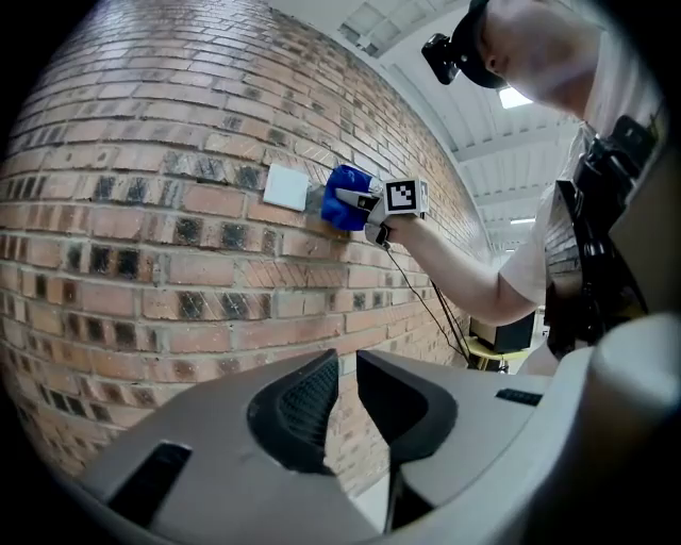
range to the surface at <482, 284>:
25.1 cm
foreground pick, the surface at <389, 133> vs the surface at <457, 313>:
the surface at <389, 133>
the surface at <376, 310> distance to camera:
47.9 cm
the surface at <208, 180> distance to camera:
21.2 cm
line length the surface at <482, 284> to the surface at <376, 310>:
29.8 cm
